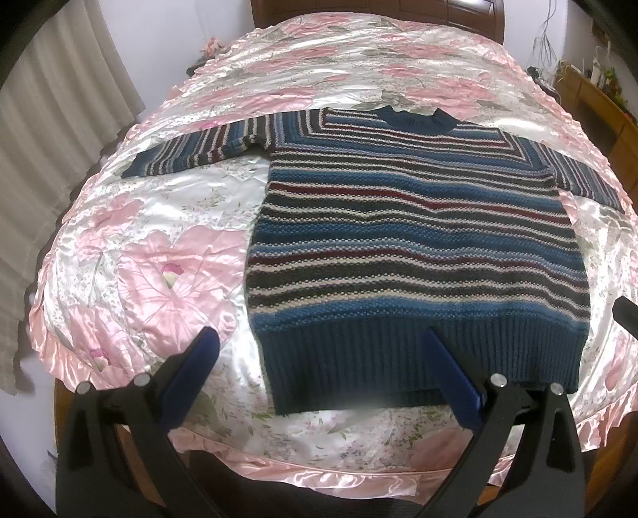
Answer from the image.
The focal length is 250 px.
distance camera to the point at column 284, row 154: 14.4 in
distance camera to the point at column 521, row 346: 7.7 in
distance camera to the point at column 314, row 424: 7.9 in
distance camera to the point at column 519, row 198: 11.6 in
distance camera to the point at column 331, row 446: 7.5 in
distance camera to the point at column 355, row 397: 8.1 in
